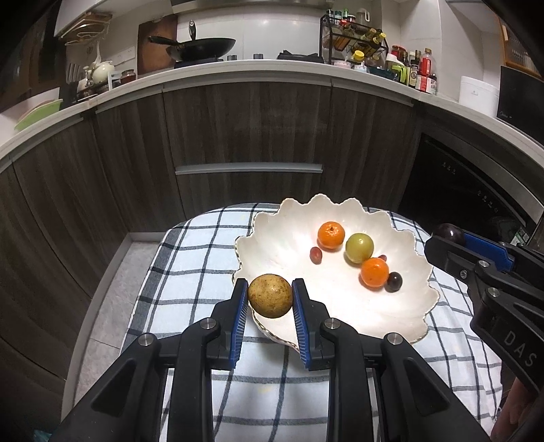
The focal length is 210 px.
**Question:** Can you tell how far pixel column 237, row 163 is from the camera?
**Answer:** around 29.9 in

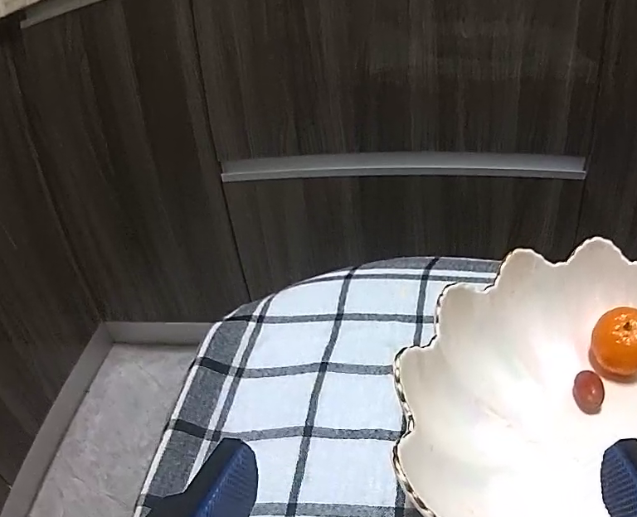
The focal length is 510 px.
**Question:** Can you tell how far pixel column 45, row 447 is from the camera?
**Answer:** around 34.1 in

